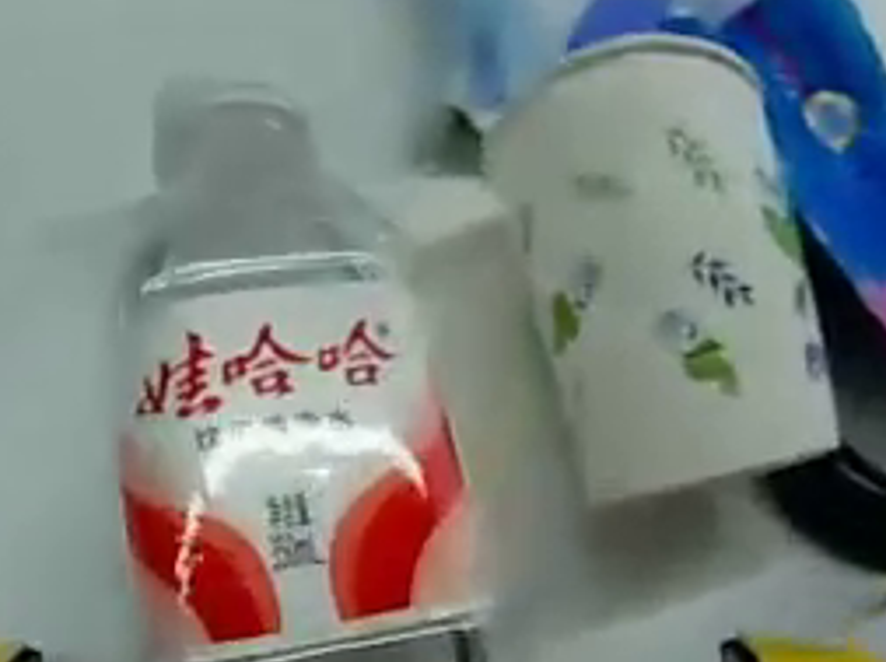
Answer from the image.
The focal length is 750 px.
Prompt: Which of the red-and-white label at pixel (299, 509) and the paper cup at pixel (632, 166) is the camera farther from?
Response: paper cup

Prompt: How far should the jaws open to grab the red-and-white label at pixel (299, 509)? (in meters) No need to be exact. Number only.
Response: 0.04

